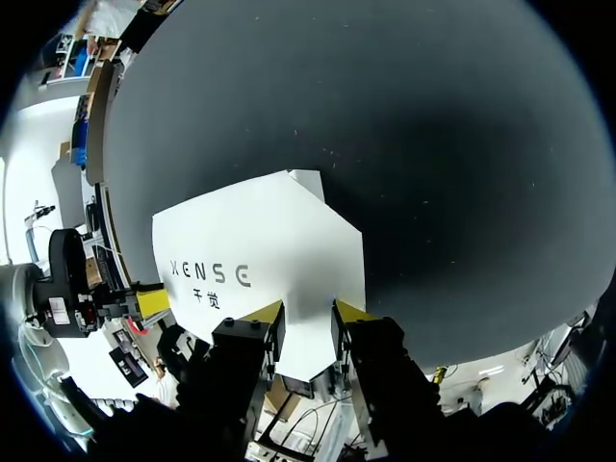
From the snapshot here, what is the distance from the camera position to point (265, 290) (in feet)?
0.43

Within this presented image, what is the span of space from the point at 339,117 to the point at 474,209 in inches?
4.47

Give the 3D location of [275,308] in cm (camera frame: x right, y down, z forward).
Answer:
(-1.8, 4.0, 10.0)

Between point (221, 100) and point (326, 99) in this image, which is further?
point (221, 100)

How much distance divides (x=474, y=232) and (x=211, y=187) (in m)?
0.23

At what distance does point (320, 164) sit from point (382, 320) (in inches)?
4.28

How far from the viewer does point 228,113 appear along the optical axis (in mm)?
159

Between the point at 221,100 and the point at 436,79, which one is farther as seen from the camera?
the point at 221,100

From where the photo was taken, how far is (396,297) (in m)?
0.14

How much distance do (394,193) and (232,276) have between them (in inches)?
5.08

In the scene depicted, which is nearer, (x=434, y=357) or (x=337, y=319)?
(x=337, y=319)

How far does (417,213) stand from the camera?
0.12m

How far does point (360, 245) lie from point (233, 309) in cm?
11.2

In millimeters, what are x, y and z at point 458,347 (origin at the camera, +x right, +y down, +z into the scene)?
(137, 108, 127)

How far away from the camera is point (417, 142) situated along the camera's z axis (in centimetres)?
11.0

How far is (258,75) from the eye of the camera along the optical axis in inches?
5.43

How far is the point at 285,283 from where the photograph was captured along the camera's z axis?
125 millimetres

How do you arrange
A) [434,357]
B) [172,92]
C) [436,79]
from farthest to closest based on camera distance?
[172,92] → [434,357] → [436,79]

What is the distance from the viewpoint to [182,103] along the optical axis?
0.597ft

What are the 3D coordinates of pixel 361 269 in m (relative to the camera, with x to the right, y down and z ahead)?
(0.029, 0.021, 0.110)

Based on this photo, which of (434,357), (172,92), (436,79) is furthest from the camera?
(172,92)

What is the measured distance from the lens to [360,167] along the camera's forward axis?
13.0 centimetres

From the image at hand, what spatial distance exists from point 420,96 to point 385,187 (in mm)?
71
